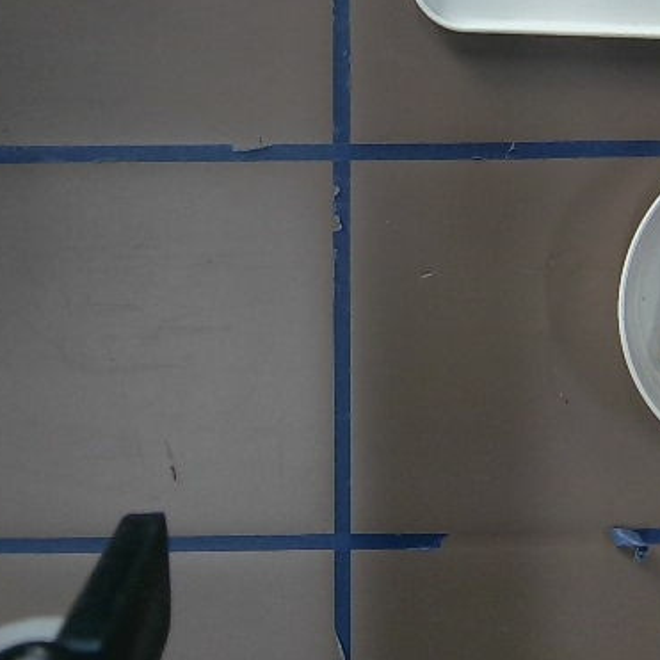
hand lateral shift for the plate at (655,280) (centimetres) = 16.6 to the right
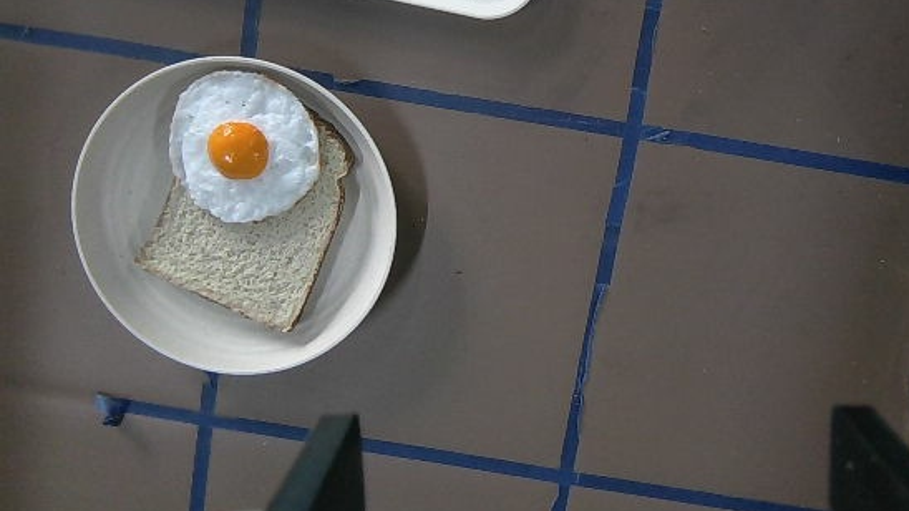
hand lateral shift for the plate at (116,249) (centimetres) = 27.4 to the left
